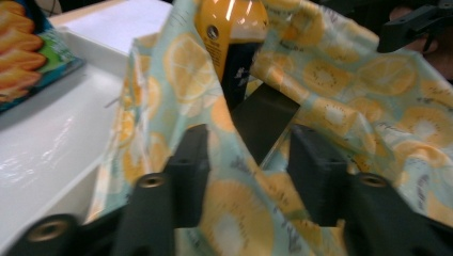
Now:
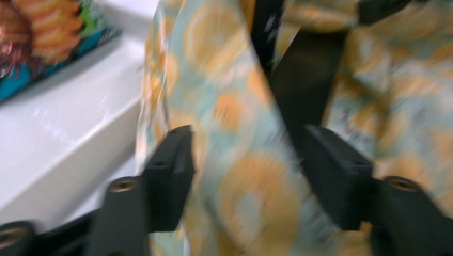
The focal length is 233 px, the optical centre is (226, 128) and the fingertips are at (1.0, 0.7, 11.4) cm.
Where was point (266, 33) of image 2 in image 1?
[238, 78]
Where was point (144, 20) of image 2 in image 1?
[110, 51]
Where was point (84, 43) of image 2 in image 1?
[47, 76]
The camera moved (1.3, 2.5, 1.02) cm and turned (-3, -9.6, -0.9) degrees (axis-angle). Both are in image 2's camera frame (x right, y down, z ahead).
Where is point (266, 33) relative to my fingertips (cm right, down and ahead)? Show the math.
In image 1: (238, 78)
Lens distortion: small
With the camera's turn undone = (238, 78) rotated by (3, 9.6, 0.9) degrees = (279, 64)
Disparity in y = 64 - 33 = 31 px
Pixels from centre = 64 - 128 = -64 px
Depth = (focal length × move down - pixels from centre × move ahead) / disparity = (233 × 2.5 - (-64) × 1.02) / 31 = (582.5 - (-65.28)) / 31 = 647.78 / 31 = 20.9 cm
Right of the camera = (x - centre x) × depth / focal length = (266 - 226) × 20.9 / 233 = 3.6 cm
Down from the camera = (y - centre y) × depth / focal length = (33 - 128) × 20.9 / 233 = -8.5 cm
From the fingertips = (right, down, depth) - fingertips = (3.6, -8.5, 20.9) - (1.0, 0.7, 11.4) = (2.6, -9.2, 9.5) cm
Between the fingers? no
